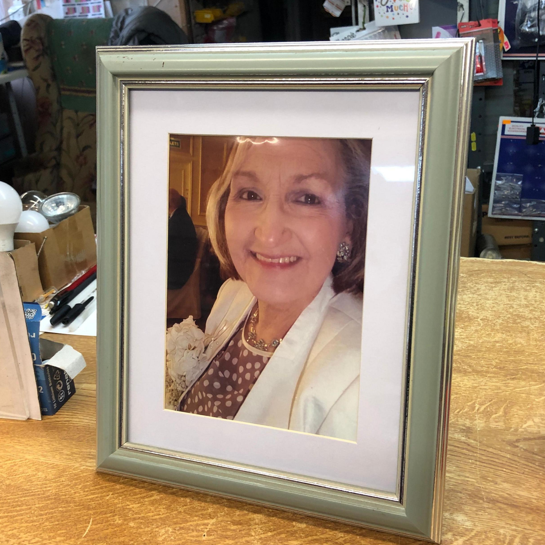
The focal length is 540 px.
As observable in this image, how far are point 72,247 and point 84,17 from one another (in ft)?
5.02

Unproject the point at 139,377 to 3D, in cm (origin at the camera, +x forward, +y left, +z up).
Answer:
(48, 12, -9)

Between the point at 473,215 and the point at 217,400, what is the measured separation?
1.57m

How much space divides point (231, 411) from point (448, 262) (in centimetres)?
21

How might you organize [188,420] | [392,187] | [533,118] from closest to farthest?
[392,187]
[188,420]
[533,118]

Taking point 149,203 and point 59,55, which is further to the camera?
point 59,55

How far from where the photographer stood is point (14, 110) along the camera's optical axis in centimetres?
228

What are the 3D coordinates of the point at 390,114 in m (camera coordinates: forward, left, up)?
(0.38, -0.08, 0.11)

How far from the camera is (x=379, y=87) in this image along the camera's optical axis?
0.38 meters

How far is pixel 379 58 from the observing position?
0.38 meters

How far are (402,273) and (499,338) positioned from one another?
360 millimetres

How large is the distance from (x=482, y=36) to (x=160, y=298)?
5.64ft

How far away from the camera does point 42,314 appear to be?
0.77 metres

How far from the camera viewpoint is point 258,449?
1.46ft

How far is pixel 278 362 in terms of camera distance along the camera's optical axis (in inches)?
17.3

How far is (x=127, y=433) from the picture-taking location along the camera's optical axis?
486 millimetres

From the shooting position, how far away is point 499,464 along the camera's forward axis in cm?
50

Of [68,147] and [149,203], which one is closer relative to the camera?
[149,203]

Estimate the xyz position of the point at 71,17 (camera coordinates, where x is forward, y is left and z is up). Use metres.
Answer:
(2.13, 0.79, 0.99)

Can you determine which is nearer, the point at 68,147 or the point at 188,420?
the point at 188,420

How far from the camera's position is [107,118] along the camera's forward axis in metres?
0.45

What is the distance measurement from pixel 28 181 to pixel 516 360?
6.34 ft

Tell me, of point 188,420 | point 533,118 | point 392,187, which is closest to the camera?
point 392,187
